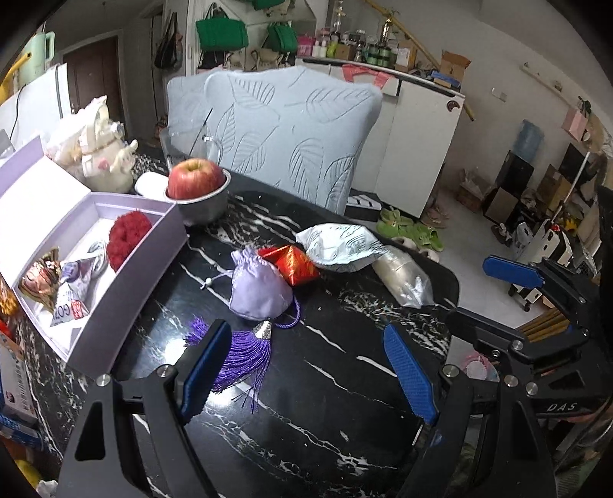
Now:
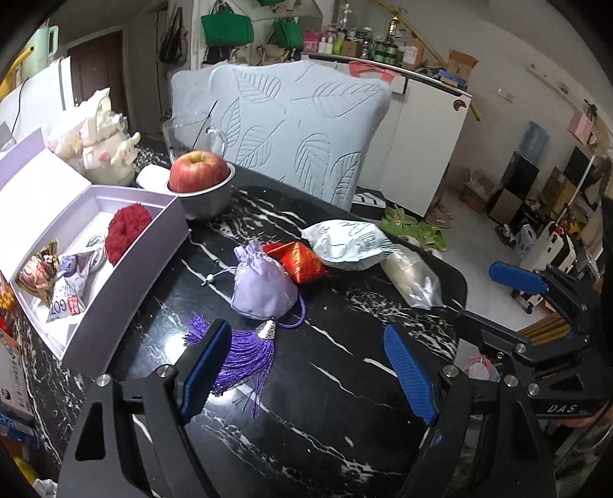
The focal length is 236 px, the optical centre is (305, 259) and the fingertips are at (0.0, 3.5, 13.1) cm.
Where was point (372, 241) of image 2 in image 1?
[363, 243]
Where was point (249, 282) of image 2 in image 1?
[245, 286]
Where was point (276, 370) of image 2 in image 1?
[273, 369]
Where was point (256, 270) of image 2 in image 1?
[253, 273]
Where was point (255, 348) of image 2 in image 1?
[253, 347]
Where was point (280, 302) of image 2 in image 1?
[276, 303]
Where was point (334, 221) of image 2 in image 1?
[326, 225]
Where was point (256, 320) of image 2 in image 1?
[253, 320]
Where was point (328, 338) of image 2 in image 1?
[322, 337]
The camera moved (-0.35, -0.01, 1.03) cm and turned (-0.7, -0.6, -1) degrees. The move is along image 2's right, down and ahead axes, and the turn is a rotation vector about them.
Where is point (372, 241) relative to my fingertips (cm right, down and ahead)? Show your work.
In image 1: (363, 243)
Lens distortion: small
Corrected for the turn = (363, 243) rotated by (0.7, 0.6, 1) degrees = (366, 241)
Shift in x = 366 - 372 = -6 px, too small to triangulate
Depth: about 21.0 cm
Right of the camera: about 6.2 cm
Down from the camera: about -1.7 cm
Offset = (right, down, depth) - fingertips = (6.2, -1.7, 21.0) - (0.0, 3.5, 13.1) = (6.2, -5.2, 7.9) cm
Between the fingers? no
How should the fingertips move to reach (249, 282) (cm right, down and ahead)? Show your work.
In image 1: (245, 286)
Lens distortion: small
Corrected for the turn = (245, 286) rotated by (0.7, 0.6, 1) degrees = (247, 282)
Shift in x = 247 - 249 = -2 px, too small to triangulate
Depth: about 19.4 cm
Right of the camera = (x - centre x) * depth / focal length = (249 - 305) * 19.4 / 236 = -4.6 cm
Down from the camera = (y - centre y) * depth / focal length = (282 - 259) * 19.4 / 236 = 1.9 cm
Offset = (right, down, depth) - fingertips = (-4.6, 1.9, 19.4) - (0.0, 3.5, 13.1) = (-4.6, -1.6, 6.3) cm
Between the fingers? no
